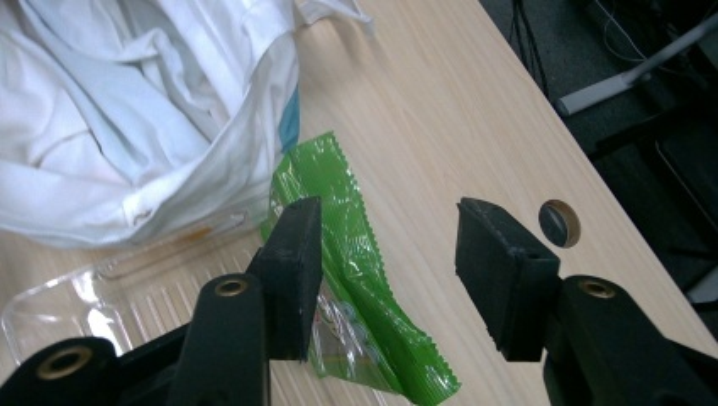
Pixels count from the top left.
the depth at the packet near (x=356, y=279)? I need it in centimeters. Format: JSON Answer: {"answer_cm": 14.8}
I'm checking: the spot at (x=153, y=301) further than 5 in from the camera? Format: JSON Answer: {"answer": true}
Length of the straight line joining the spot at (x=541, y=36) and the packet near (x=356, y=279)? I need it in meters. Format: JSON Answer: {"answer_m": 1.518}
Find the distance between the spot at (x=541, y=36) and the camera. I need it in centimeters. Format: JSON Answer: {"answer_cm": 134.7}
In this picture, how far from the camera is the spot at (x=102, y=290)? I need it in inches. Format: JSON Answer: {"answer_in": 9.7}
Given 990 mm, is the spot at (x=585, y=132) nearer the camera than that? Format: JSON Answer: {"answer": false}
